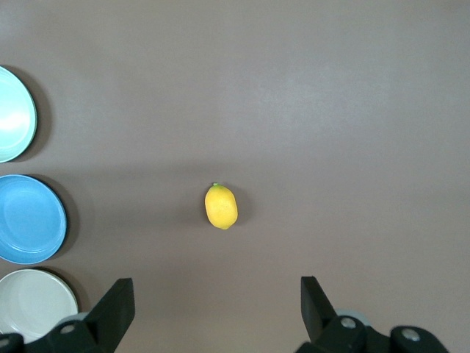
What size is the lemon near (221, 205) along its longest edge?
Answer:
I'd say 90 millimetres.
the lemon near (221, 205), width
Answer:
About 59 millimetres.
